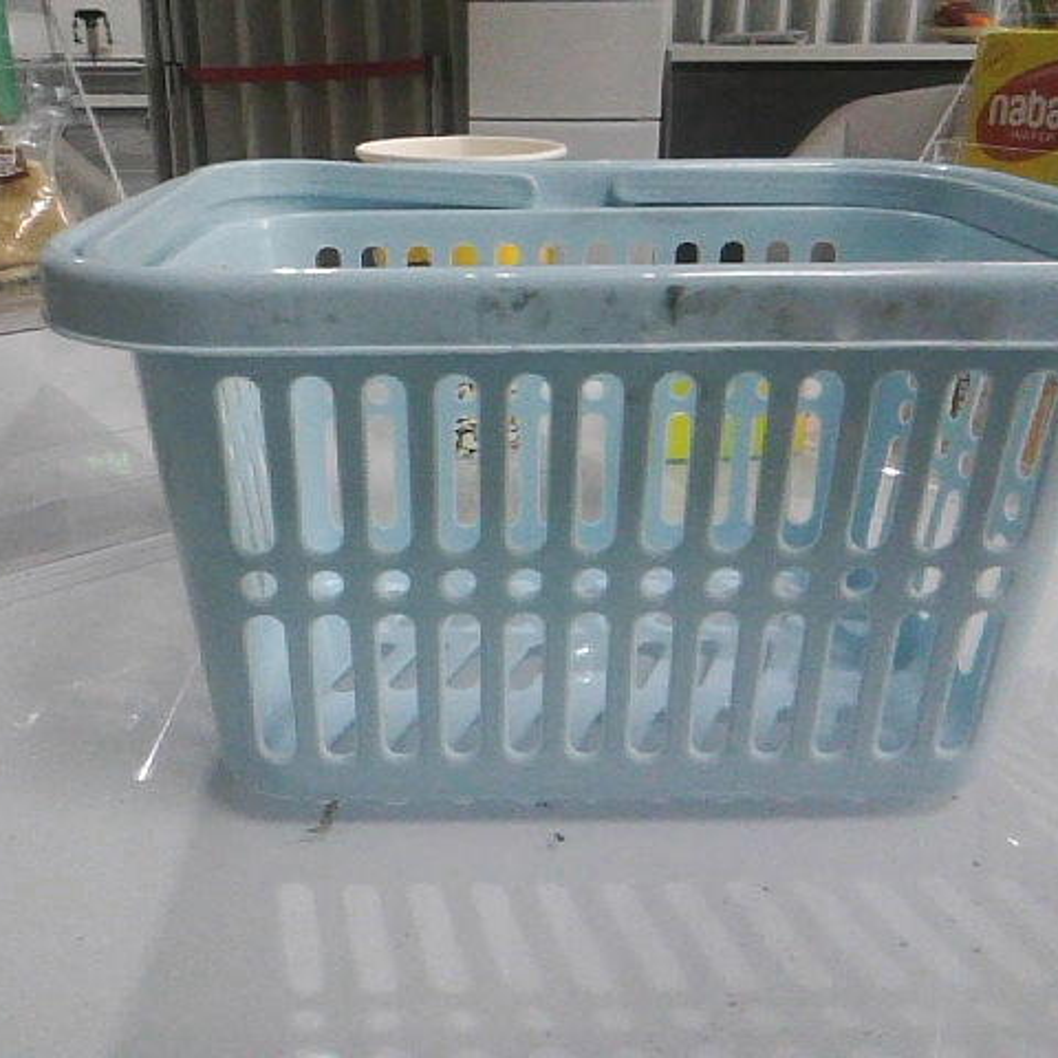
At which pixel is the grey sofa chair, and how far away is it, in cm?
(904, 122), 162.6 cm
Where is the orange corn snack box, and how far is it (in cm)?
(1037, 437), 29.4 cm
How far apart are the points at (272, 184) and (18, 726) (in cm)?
23.7
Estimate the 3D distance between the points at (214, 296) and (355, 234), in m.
0.217
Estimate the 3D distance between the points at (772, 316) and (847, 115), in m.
1.569
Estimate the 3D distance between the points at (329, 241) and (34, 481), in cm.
27.6
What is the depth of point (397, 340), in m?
0.257
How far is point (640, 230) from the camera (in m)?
0.458
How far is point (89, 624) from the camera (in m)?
0.472
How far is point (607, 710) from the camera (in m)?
0.331
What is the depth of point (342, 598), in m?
0.313
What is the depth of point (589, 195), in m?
0.462
